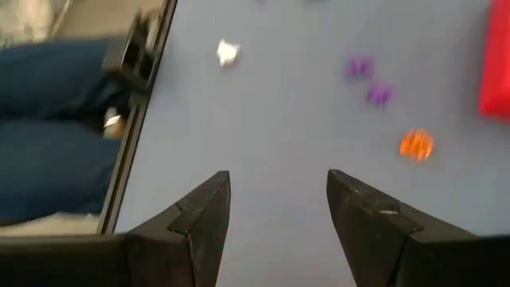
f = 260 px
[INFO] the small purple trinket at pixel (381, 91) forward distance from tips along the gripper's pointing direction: 16 cm.
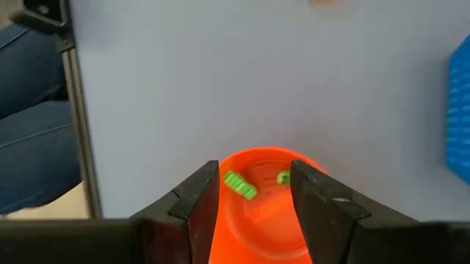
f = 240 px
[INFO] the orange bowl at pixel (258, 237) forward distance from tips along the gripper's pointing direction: 8 cm.
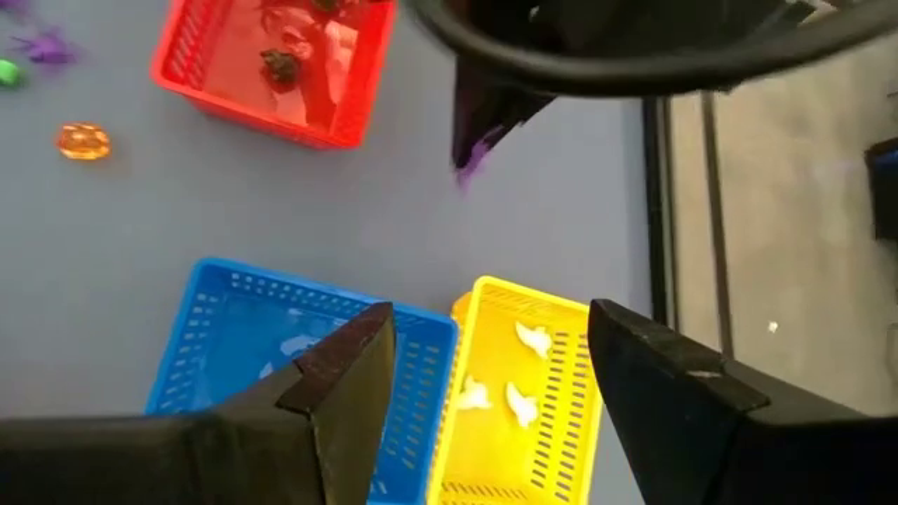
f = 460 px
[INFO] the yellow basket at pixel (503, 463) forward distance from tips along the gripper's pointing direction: 17 cm.
